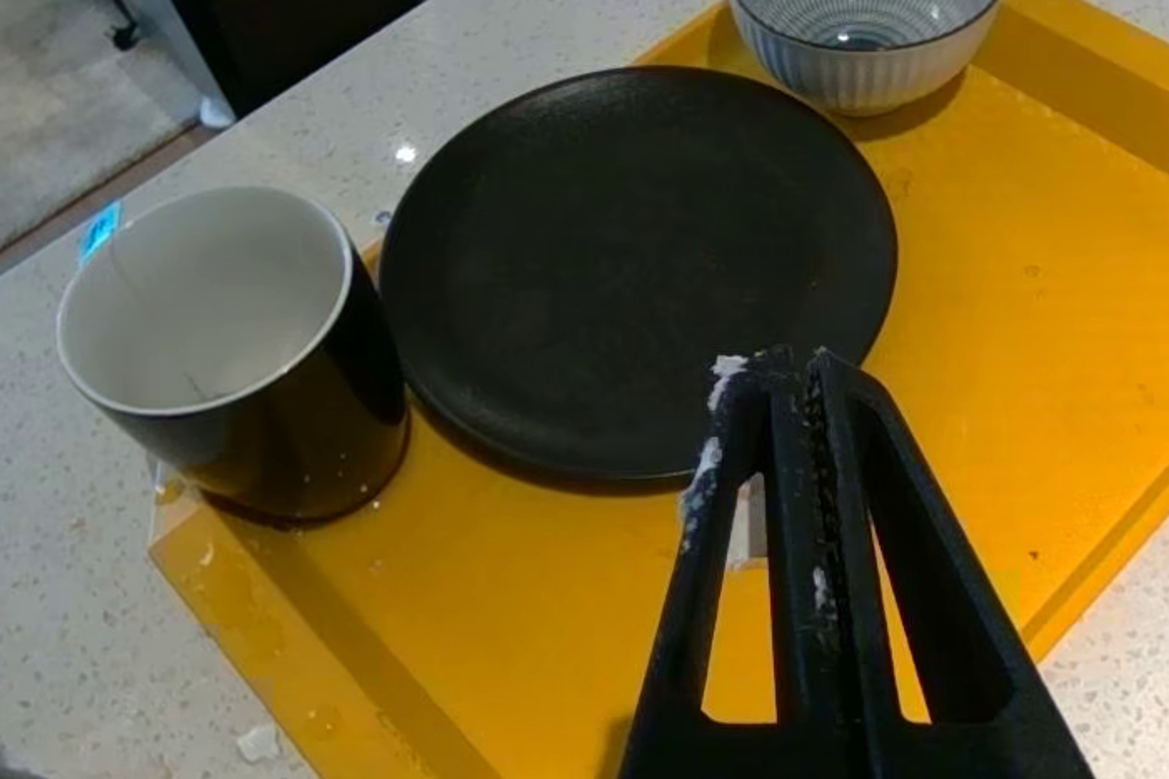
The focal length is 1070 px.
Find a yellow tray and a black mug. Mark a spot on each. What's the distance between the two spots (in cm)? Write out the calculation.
Yellow tray: pixel (1134, 324), depth ≈ 41.7 cm
Black mug: pixel (217, 324), depth ≈ 37.4 cm
Difference in the image plane ≈ 34.0 cm
Depth difference = 41.7 − 37.4 = 4.3 cm
Total distance = √(difference in the image plane² + depth difference²) = √(34.0² + 4.3²) = 34.3 cm
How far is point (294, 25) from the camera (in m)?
1.769
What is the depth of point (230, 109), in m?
1.801
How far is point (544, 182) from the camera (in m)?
0.453
